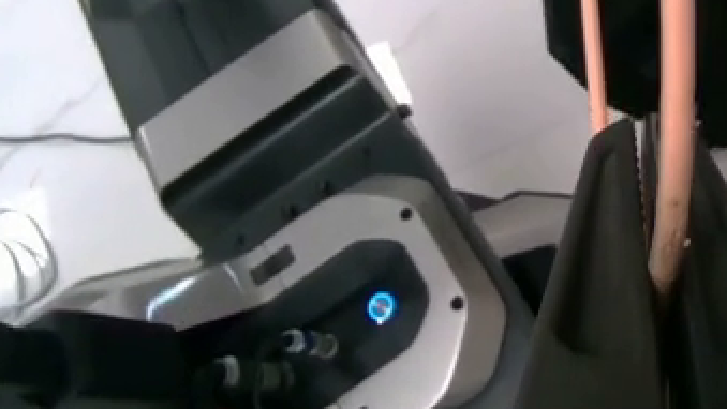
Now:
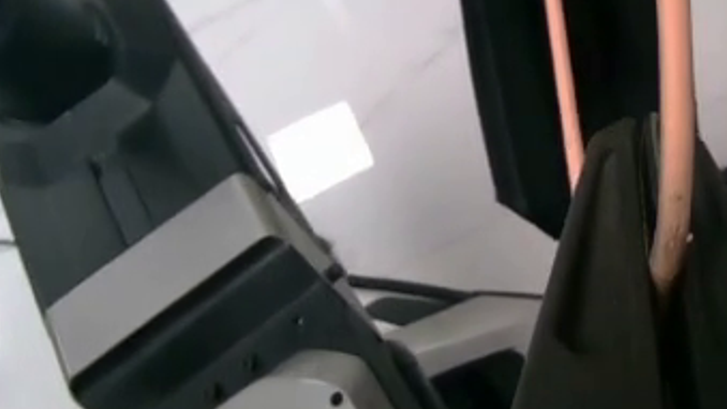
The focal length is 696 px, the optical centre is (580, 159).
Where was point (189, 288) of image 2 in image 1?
[269, 111]
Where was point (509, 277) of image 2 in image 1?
[546, 179]
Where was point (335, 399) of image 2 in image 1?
[405, 213]
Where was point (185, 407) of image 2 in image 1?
[262, 223]
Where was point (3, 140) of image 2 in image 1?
out of view
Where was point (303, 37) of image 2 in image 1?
out of view
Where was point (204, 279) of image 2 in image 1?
[283, 103]
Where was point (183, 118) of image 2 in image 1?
out of view
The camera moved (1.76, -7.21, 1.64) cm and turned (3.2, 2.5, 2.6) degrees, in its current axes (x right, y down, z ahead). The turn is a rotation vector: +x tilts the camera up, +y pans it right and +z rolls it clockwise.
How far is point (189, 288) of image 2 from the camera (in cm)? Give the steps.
Same point in image 1: (269, 111)
Lens distortion: small
Corrected for the turn = (269, 111) rotated by (-3.2, -2.5, -2.6) degrees = (231, 164)
Shift in y = 164 − 288 = -124 px
Pixels from centre = 164 − 159 = 5 px
Depth = (focal length × move down − pixels from centre × move ahead) / shift = (696 × (-7.21) − 5 × 1.64) / (-124) = (-5018.16 − 8.2) / (-124) = -5026.36 / (-124) = 40.5 cm
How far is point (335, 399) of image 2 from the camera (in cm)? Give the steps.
Same point in image 1: (405, 213)
Lens distortion: small
Corrected for the turn = (405, 213) rotated by (-3.2, -2.5, -2.6) degrees = (375, 262)
Shift in y = 262 − 399 = -137 px
Pixels from centre = 262 − 159 = 103 px
Depth = (focal length × move down − pixels from centre × move ahead) / shift = (696 × (-7.21) − 103 × 1.64) / (-137) = (-5018.16 − 168.92) / (-137) = -5187.08 / (-137) = 37.9 cm
